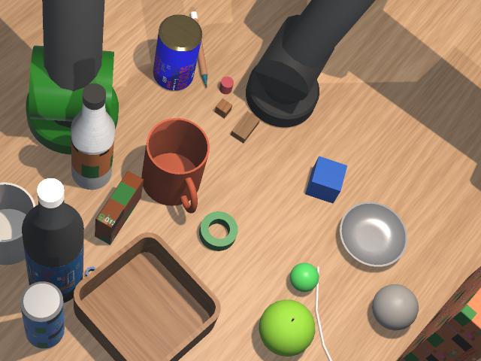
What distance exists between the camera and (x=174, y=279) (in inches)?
52.26

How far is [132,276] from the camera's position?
4.328 ft

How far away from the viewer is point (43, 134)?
1360 mm

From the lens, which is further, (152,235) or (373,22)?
(373,22)

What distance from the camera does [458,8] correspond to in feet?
5.36

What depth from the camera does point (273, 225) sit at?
1393 mm

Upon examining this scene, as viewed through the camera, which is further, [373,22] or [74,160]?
[373,22]

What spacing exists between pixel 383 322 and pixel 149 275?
1.125 feet

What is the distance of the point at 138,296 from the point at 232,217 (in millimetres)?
183

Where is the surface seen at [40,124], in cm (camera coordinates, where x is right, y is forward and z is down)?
(-29.8, 136.5, -8.4)

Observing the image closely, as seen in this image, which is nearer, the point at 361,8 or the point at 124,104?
the point at 361,8

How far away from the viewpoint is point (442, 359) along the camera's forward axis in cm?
118.4

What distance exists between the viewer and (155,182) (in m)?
1.33

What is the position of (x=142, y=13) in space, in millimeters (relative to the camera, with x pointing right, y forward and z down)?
(-163, 1521, -277)

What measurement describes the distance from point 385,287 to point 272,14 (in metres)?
0.52

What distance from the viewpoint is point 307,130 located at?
4.839ft

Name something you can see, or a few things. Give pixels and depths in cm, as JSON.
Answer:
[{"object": "ball", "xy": [395, 307], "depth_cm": 129.8}, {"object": "mug", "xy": [175, 155], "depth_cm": 141.3}]
